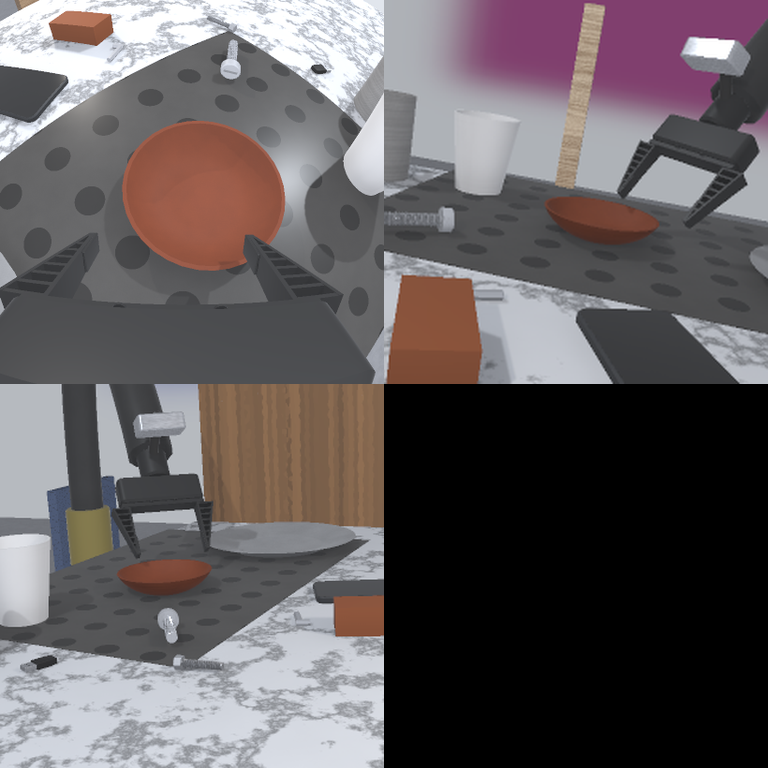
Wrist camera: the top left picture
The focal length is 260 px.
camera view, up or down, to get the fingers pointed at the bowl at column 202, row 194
Up.

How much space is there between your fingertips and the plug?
Roughly 32.6 cm.

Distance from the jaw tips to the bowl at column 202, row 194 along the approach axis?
Roughly 5.7 cm.

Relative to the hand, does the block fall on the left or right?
Left.

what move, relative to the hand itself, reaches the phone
Left: 18.2 cm, up: 12.3 cm, forward: 13.1 cm.

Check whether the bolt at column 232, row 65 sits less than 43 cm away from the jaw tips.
Yes.

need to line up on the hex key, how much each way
Left: 6.9 cm, up: 16.8 cm.

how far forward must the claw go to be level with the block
Roughly 18.0 cm.

